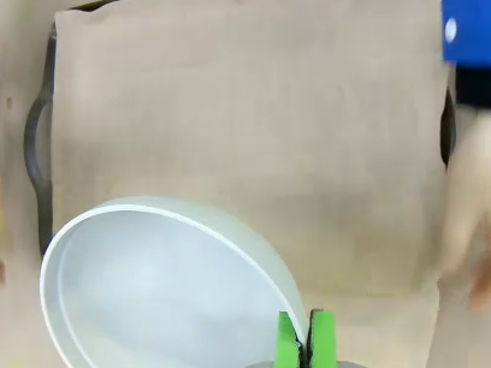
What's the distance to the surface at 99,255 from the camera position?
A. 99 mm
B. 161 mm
B
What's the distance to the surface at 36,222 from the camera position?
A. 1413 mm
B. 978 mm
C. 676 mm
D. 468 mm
D
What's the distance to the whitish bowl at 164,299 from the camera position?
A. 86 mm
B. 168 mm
B
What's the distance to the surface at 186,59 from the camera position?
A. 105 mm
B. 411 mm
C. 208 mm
B
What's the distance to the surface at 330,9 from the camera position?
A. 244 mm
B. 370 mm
B
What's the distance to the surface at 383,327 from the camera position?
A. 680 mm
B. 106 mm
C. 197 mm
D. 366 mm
D
